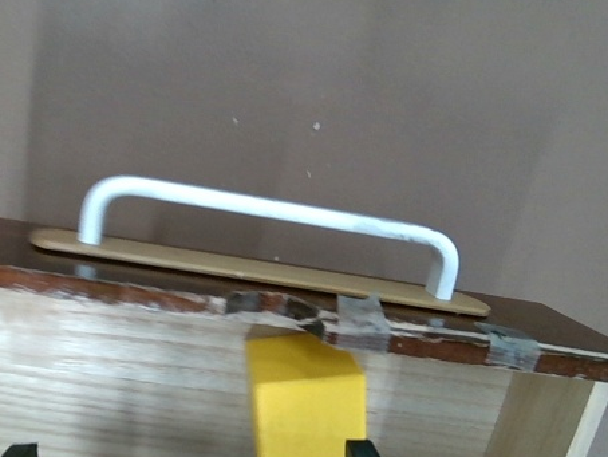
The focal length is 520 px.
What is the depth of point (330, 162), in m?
0.361
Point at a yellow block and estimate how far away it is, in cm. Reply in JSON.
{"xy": [307, 383], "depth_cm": 21.8}
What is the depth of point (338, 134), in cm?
35.6
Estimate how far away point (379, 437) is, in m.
0.285
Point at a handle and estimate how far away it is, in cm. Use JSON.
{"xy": [107, 189], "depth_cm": 21.1}
